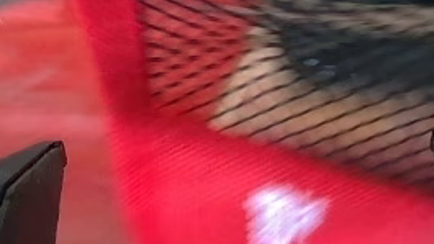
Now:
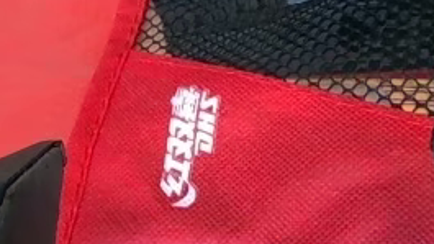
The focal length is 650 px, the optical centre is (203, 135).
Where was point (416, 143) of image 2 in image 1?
out of view
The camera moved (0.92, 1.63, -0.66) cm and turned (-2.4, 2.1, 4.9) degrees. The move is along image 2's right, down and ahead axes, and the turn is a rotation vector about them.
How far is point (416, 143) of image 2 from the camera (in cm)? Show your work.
Same point in image 1: out of view, so can't triangulate
Depth ~ 18.3 cm
